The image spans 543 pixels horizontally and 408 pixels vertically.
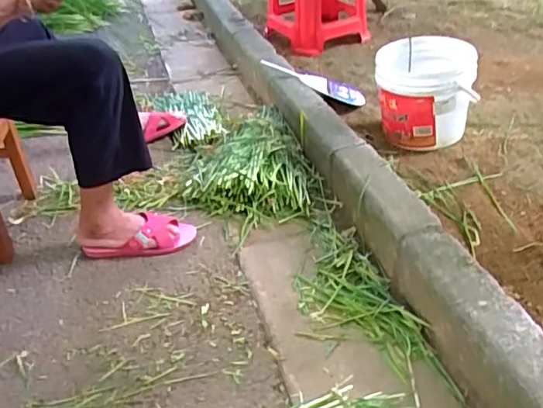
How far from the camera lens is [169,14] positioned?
270.3cm

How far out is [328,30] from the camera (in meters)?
1.890

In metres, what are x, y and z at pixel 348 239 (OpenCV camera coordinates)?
(0.159, 0.072, 1.138)

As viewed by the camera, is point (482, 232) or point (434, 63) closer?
point (482, 232)

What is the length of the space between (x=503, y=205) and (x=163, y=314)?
0.712m

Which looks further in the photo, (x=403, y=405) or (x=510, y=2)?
(x=510, y=2)

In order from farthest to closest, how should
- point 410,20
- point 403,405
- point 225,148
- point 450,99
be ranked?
point 410,20 → point 225,148 → point 450,99 → point 403,405

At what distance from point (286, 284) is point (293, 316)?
82 mm

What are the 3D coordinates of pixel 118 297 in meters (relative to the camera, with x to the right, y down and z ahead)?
(-0.286, 0.174, 1.034)

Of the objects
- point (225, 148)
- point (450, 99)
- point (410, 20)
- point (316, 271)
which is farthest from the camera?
point (410, 20)

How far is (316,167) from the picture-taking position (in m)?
1.355

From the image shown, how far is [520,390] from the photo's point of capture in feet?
2.300

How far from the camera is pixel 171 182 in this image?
1338 millimetres

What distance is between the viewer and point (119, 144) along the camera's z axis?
3.536 ft

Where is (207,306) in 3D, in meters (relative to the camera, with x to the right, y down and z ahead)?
(-0.116, 0.186, 1.013)

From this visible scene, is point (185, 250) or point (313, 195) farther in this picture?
point (313, 195)

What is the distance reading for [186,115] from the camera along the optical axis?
160.9cm

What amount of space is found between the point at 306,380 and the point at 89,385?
0.341m

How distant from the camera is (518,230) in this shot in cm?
106.9

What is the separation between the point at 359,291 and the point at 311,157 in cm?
47.8

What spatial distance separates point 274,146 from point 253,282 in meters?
0.405

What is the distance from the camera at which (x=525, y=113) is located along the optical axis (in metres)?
1.474

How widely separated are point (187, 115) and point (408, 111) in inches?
25.59
